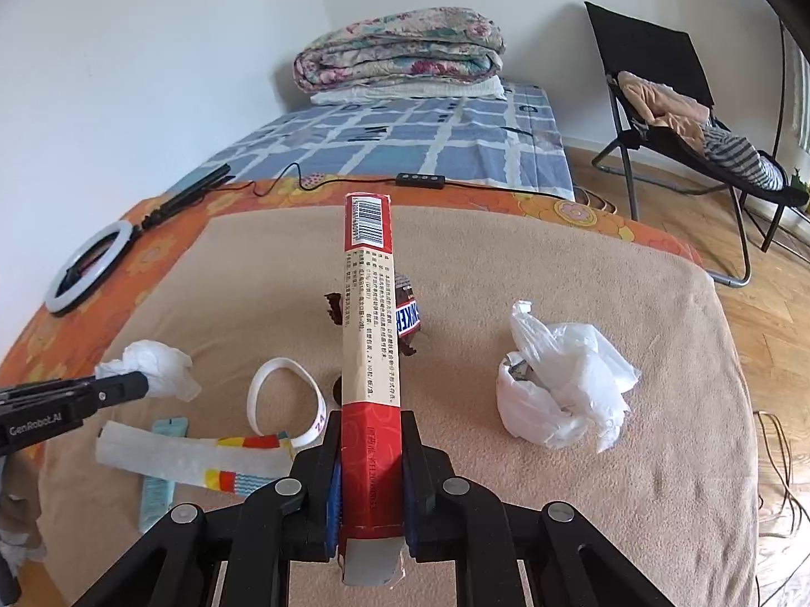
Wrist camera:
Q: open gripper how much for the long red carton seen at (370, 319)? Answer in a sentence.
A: Edge to edge, the long red carton seen at (370, 319) spans 18 mm.
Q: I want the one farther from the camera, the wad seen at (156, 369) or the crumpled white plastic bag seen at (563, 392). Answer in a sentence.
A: Between the wad seen at (156, 369) and the crumpled white plastic bag seen at (563, 392), the object deeper in the scene is the wad.
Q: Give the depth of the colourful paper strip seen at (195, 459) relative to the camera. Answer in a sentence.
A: The distance from the camera to the colourful paper strip seen at (195, 459) is 199 mm.
